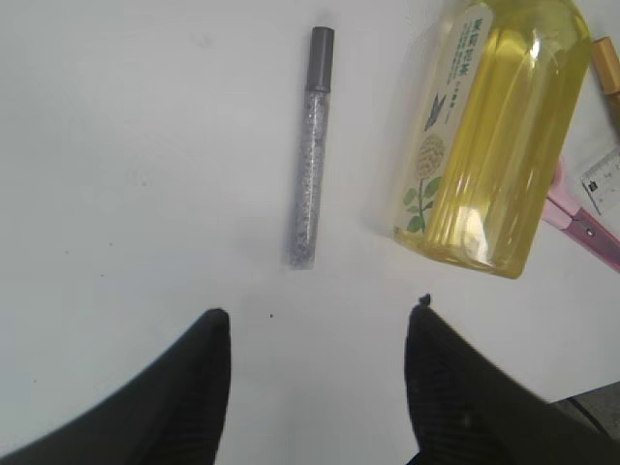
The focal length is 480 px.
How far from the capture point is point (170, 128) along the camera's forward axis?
24.7 cm

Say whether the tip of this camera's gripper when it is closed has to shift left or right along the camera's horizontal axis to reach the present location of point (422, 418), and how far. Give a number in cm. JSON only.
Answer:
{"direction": "right", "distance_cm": 2.2}

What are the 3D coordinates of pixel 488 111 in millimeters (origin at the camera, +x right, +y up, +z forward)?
(84, 49, 225)

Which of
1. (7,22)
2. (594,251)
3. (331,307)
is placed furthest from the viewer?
(594,251)

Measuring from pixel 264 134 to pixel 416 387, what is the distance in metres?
0.176

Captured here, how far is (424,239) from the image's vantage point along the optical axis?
234mm

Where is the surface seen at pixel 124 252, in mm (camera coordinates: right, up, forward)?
(-97, -19, 251)

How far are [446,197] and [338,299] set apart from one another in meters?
0.090

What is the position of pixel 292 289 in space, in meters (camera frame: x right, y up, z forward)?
(-0.010, -0.041, 0.272)

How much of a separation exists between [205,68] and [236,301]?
12.6cm

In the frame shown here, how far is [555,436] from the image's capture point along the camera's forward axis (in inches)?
2.66

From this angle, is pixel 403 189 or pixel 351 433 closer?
pixel 403 189

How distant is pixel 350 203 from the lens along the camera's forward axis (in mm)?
272

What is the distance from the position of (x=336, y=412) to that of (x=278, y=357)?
51 millimetres

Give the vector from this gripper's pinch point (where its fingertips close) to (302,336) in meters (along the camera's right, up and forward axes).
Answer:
(-0.007, -0.034, 0.157)

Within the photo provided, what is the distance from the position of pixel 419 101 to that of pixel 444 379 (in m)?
0.208

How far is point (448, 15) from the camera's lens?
0.881ft

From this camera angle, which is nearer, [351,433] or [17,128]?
[17,128]

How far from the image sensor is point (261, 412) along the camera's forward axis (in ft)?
0.913

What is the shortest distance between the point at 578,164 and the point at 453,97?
4.62 inches

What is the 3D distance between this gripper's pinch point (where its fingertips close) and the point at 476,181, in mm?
142

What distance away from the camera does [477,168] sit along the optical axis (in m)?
0.227

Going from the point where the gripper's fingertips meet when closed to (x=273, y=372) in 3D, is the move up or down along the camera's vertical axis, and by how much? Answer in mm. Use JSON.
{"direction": "down", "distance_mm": 55}

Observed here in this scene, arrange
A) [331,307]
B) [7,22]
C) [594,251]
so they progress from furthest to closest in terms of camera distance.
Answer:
[594,251] > [331,307] > [7,22]

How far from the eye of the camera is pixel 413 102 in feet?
0.890

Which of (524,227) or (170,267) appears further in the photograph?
(170,267)

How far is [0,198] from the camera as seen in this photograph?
23.6 centimetres
